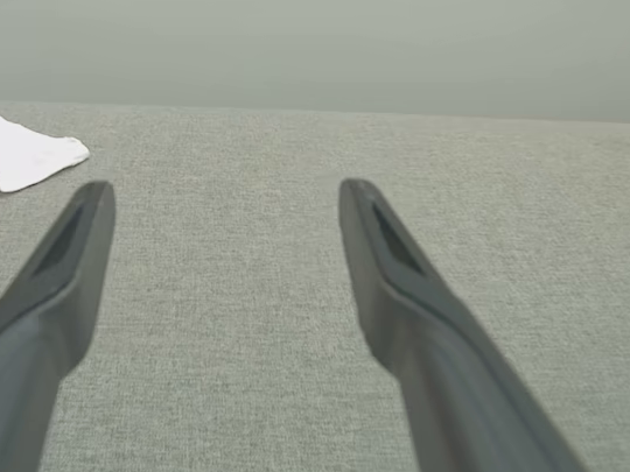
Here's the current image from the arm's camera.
**camera to the spot at pixel column 205, row 219 distance pls
Answer in a sentence.**
From the viewpoint of this photo, the spot at pixel column 205, row 219 is 12.9 inches away.

**camera to the spot at pixel column 518, row 208 distance pls
Answer in a sentence.**
From the viewpoint of this photo, the spot at pixel column 518, row 208 is 15.2 inches away.

**camera to the spot at pixel column 315, row 449 distance pls
Answer in a sentence.**
From the viewpoint of this photo, the spot at pixel column 315, row 449 is 9.4 inches away.

